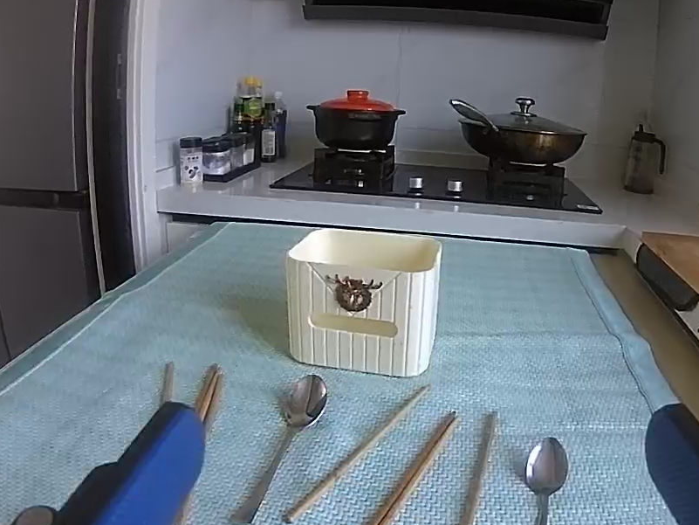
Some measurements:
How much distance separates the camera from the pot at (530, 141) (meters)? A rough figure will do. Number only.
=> 1.22
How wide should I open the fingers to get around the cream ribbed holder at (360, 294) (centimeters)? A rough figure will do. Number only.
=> 16
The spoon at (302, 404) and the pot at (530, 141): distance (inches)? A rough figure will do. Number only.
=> 35
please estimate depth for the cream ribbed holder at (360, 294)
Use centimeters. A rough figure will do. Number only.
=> 56
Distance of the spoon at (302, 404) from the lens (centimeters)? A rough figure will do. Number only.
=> 50
